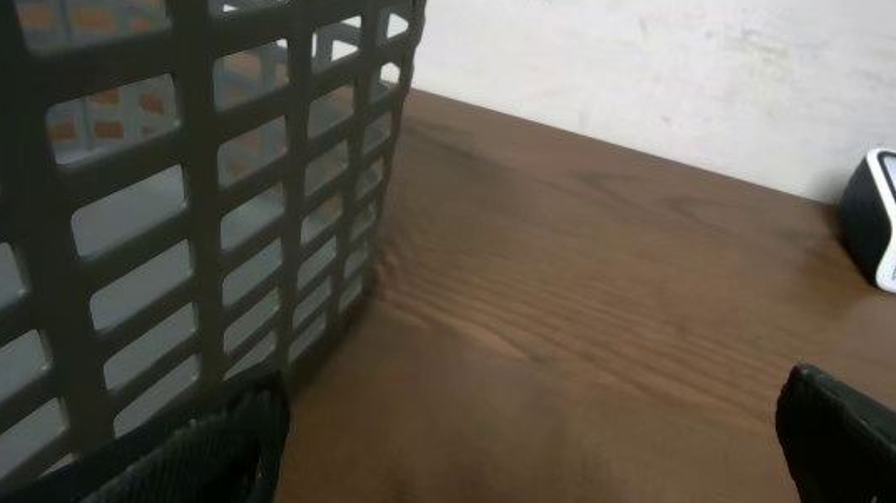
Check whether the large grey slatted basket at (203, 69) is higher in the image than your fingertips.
Yes.
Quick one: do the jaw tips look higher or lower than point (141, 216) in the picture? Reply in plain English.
The jaw tips are lower in the picture.
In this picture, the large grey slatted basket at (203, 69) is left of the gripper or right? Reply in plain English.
To bring the tool in line with the large grey slatted basket at (203, 69), nudge it left.
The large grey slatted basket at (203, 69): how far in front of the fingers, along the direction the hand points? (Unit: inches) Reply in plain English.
Along the gripper's pointing direction, the large grey slatted basket at (203, 69) lies ahead of the fingertips by 2.1 inches.
